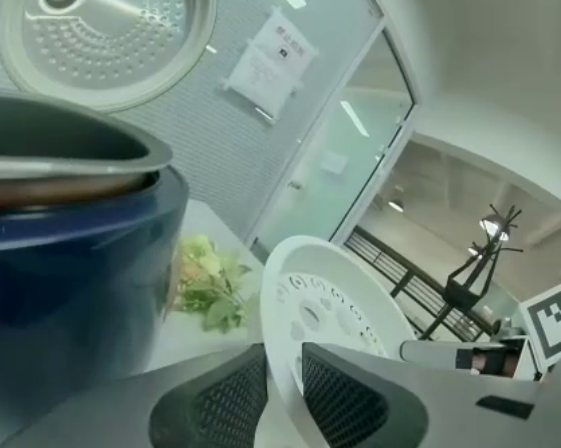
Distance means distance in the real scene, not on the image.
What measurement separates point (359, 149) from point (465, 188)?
11.206ft

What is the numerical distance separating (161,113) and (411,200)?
5.368m

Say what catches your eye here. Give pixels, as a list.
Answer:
- cooker [3, 234]

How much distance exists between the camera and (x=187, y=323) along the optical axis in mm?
268

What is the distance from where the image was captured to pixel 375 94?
165.6 cm

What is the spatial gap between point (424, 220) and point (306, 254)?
5.446 meters

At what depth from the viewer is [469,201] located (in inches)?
135.87

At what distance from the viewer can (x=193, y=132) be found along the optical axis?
33.54 inches

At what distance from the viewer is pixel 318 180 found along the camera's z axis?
2120 millimetres

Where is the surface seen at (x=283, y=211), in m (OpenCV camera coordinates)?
(0.038, -0.149, 2.364)

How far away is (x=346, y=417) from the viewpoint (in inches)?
2.45

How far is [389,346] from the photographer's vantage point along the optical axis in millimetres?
177

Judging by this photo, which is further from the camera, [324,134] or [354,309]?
[324,134]

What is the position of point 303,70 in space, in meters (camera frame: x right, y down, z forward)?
(0.122, -0.813, 0.946)

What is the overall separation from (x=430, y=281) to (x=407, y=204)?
3.950 m

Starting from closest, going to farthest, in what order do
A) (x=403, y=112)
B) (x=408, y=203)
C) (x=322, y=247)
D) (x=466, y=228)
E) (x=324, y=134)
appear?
(x=322, y=247)
(x=403, y=112)
(x=324, y=134)
(x=466, y=228)
(x=408, y=203)

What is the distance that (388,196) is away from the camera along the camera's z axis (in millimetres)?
4917

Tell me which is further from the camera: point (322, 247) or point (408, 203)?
point (408, 203)
